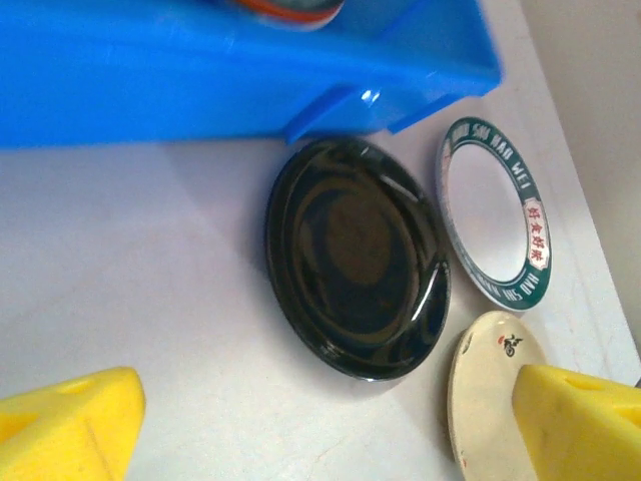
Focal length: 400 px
left or right for the plate at [359, 268] -> right
What's the sideways correction so the jaws line up with the blue plastic bin at [96, 70] in inches? Roughly is fine. Use signs: + is right. -> -3
If I want the jaws centered on the blue plastic bin at [96, 70] vertically in the wrist view, how far up or down do I go in inches? Roughly is fine. Positive means down. -> -3
From the fingertips, how far forward (along the gripper axis) is the blue plastic bin at [96, 70] in inches? Roughly is fine. -> 2
